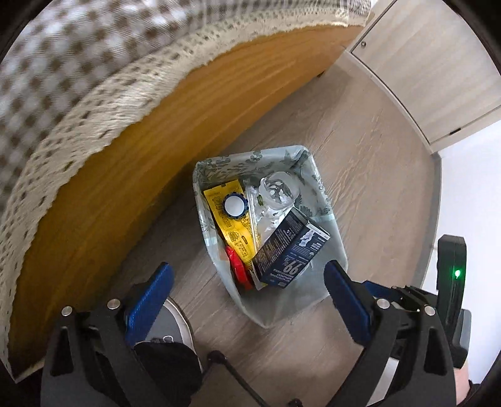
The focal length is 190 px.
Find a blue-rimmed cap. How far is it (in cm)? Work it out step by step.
Pixel: (234, 205)
Edge pixels: (226, 196), (243, 214)
Span in the image = sqrt((243 - 226)**2 + (214 - 196)**2) = 25 px
True span ~ 4.5 cm
Distance = focal length * true span / span in the image = 190 * 4.5 / 25 = 34.2 cm
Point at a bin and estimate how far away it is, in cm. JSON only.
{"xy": [335, 247], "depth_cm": 28.5}
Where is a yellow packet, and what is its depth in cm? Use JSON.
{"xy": [231, 222], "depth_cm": 34.7}
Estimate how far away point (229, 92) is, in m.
0.208
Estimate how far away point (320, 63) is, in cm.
42.8
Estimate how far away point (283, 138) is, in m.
0.537
